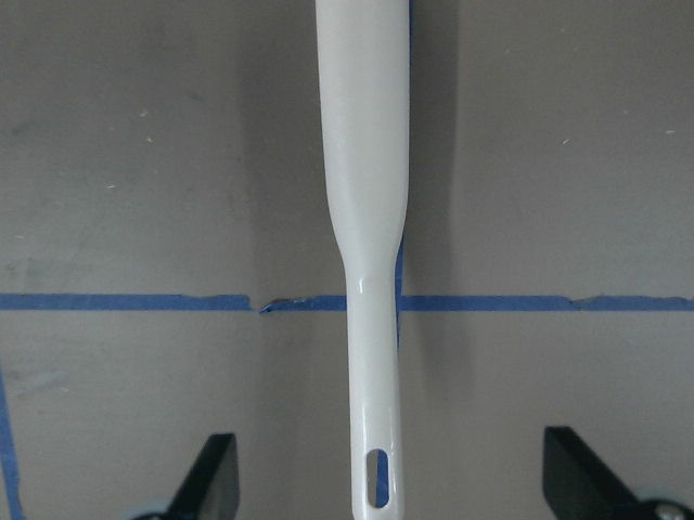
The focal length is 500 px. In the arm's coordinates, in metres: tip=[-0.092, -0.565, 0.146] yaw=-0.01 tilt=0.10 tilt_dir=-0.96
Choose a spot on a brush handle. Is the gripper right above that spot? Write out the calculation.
Brush handle: at (362, 33)
Where the gripper would land: (366, 356)
Error right in the picture ~ 0.001 m
Error up in the picture ~ 0.142 m
Picture right, in the arm's axes = (cos(yaw), sin(yaw)) = (cos(-0.01), sin(-0.01)) = (1.000, -0.010)
Picture up, in the arm's axes = (-sin(yaw), cos(yaw)) = (0.010, 1.000)
Move = error right * picture right + error up * picture up = 0.001 * (1.000, -0.010) + 0.142 * (0.010, 1.000) = (0.002, 0.142) m
New position = tip + move = (-0.092, -0.565) + (0.002, 0.142) = (-0.090, -0.423) m
Distance to move = sqrt(0.002**2 + 0.142**2) = 0.142 m
Lined up (within 0.02 m)? 0.142 >= 0.02, so no
